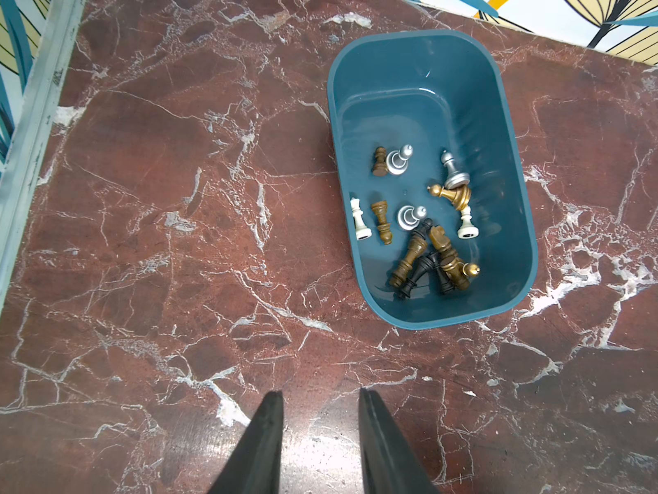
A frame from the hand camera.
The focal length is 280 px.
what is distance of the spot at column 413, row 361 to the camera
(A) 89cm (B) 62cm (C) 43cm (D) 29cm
D
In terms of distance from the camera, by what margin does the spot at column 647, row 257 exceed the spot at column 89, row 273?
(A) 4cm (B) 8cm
B
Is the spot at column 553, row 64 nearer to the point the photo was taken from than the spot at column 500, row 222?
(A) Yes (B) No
B
